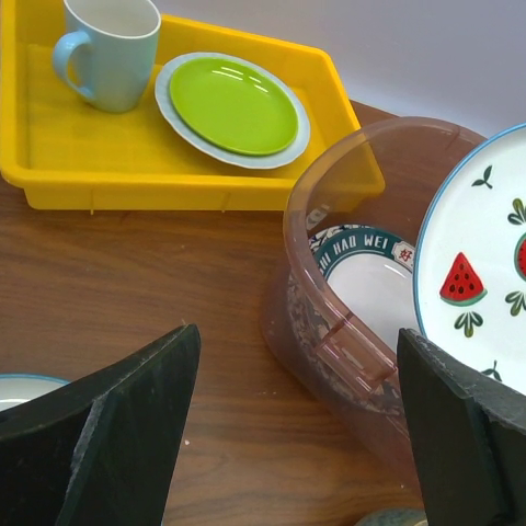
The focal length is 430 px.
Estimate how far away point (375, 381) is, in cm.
26.7
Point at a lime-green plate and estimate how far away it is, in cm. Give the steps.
Pixel: (231, 103)
Edges: (171, 77), (295, 134)
Apparent size = sqrt((295 - 171)**2 + (134 - 77)**2) = 136 px
Actual size ~ 15.0 cm
Distance = focal length * actual size / apparent size = 430 * 15.0 / 136 = 47.4 cm
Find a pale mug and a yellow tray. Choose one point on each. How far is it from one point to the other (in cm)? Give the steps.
Pale mug: at (110, 41), depth ~ 37.8 cm
Yellow tray: at (76, 158), depth ~ 41.4 cm
Gap across the image ~ 10.8 cm
Depth gap = 41.4 - 37.8 = 3.6 cm
Straight-line distance = sqrt(gap across the image**2 + depth gap**2) = sqrt(10.8**2 + 3.6**2) = 11.4 cm
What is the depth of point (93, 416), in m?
0.08
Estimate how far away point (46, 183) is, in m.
0.33
